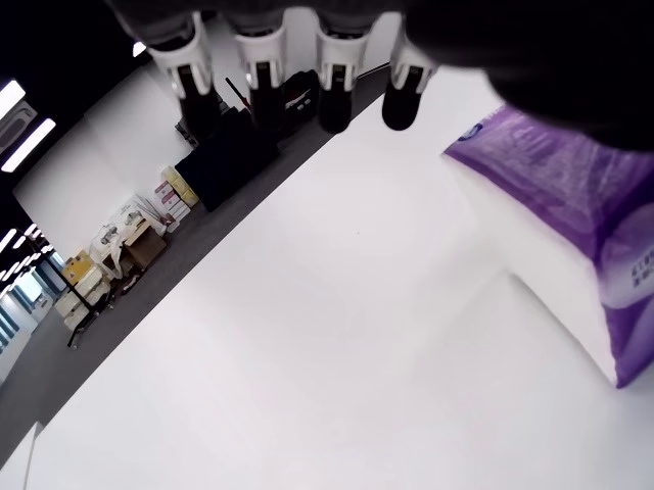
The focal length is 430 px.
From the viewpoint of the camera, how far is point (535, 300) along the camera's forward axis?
6.40 inches

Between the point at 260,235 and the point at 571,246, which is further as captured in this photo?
the point at 260,235

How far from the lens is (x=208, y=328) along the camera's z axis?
36.0cm

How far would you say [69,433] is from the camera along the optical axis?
1.223ft

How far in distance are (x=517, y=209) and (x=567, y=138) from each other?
0.091 ft

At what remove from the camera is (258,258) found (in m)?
0.419

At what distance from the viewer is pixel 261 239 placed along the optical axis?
1.505ft

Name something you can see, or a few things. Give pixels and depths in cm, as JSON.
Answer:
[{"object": "pack", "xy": [572, 245], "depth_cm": 7.9}]

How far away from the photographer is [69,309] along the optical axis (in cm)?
404.2

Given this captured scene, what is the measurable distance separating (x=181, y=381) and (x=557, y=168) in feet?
1.007

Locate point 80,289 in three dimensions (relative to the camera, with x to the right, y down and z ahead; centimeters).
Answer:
(-275.7, 50.4, 413.8)

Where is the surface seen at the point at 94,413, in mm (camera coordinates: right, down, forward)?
(-249, 183, 373)

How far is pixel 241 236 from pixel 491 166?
42.9cm

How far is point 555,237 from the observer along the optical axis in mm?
88

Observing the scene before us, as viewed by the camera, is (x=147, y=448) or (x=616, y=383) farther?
(x=147, y=448)

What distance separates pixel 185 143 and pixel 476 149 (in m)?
5.168

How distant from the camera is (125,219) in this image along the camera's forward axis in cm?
457.2

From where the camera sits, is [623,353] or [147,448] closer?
[623,353]
